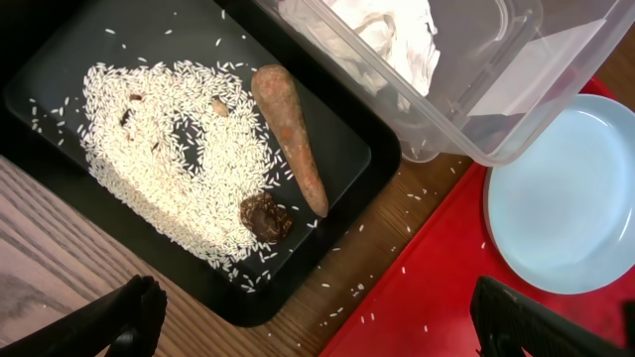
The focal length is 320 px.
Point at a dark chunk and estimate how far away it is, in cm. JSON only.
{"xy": [265, 218], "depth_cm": 24.4}
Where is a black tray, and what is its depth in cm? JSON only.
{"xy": [353, 142], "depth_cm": 27.7}
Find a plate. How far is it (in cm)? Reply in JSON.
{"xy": [561, 193], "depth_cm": 30.9}
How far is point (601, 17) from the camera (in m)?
0.20
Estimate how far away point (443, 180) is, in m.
0.29
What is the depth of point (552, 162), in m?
0.30
